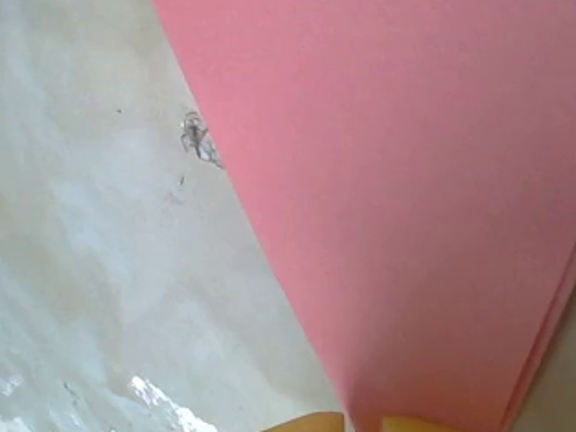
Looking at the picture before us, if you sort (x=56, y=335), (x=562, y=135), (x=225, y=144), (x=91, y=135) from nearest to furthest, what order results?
(x=562, y=135) → (x=225, y=144) → (x=91, y=135) → (x=56, y=335)

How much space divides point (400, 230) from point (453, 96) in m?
0.017

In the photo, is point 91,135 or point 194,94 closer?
point 194,94

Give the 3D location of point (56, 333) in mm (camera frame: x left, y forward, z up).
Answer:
(45, 148, -23)

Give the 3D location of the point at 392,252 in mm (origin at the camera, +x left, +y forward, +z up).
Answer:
(-11, 77, -4)

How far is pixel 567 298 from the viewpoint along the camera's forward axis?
65mm

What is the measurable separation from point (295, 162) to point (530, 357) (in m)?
0.033

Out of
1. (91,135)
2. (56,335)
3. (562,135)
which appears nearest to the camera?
(562,135)

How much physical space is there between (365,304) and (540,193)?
28mm

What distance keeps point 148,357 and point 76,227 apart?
2.5cm

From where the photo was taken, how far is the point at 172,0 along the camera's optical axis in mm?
85

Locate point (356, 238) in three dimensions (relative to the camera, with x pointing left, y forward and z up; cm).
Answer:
(-0.8, 8.0, -0.2)

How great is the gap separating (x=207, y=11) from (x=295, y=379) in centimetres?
4.9

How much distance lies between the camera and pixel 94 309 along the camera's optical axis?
0.133 meters

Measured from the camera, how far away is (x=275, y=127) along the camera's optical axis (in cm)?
8.2

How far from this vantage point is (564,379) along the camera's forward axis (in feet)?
0.225

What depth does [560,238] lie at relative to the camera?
2.47 inches

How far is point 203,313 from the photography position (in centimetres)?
10.8

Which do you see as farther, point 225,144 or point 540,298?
point 225,144

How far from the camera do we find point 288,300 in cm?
9.3

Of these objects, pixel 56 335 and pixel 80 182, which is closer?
pixel 80 182

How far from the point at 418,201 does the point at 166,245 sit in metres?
0.048

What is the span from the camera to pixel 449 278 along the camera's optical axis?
2.89 inches
